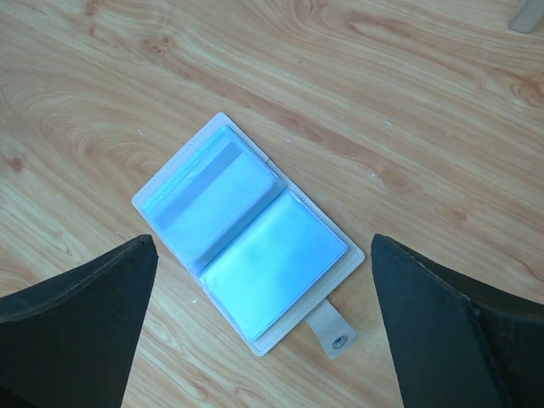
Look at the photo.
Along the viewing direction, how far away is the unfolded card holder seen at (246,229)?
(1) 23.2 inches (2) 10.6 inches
(2) 10.6 inches
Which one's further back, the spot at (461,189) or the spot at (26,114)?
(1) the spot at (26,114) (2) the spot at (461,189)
(1) the spot at (26,114)
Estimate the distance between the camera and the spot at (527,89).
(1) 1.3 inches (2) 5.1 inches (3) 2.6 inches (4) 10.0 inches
(4) 10.0 inches
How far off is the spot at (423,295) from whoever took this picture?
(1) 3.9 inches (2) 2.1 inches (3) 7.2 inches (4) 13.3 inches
(1) 3.9 inches
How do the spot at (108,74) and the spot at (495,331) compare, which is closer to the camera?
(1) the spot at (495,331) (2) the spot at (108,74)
(1) the spot at (495,331)
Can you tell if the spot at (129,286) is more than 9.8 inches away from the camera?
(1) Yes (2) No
(2) No
